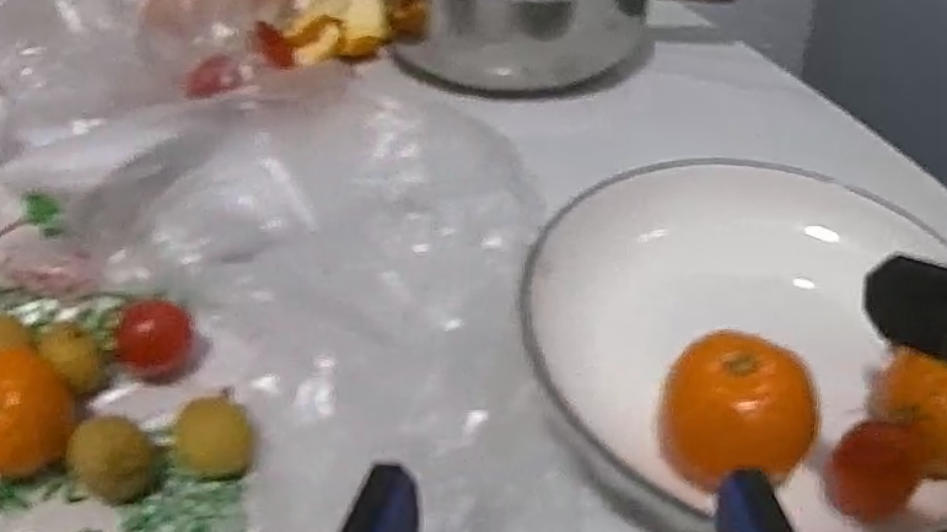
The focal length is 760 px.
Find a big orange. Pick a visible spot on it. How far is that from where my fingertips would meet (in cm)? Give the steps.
Where the fingertips would meet: pixel (559, 495), depth ≈ 13.1 cm
Big orange: pixel (740, 406), depth ≈ 19.0 cm
Ahead = object depth - fingertip depth = 19.0 - 13.1 = 5.9 cm
Right of the fingertips ≈ 4.7 cm
Down from the fingertips ≈ -0.7 cm
Distance = sqrt(ahead^2 + right^2 + down^2) = sqrt(5.9^2 + 4.7^2 + (-0.7)^2) = 7.6 cm
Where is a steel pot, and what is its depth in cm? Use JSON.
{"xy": [528, 6], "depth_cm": 35.6}
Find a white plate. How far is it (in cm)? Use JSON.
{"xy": [658, 256], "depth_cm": 28.5}
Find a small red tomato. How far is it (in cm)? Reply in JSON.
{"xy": [152, 333], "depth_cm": 21.8}
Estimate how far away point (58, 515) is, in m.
0.186
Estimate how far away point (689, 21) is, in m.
0.517
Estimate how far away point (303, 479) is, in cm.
20.7
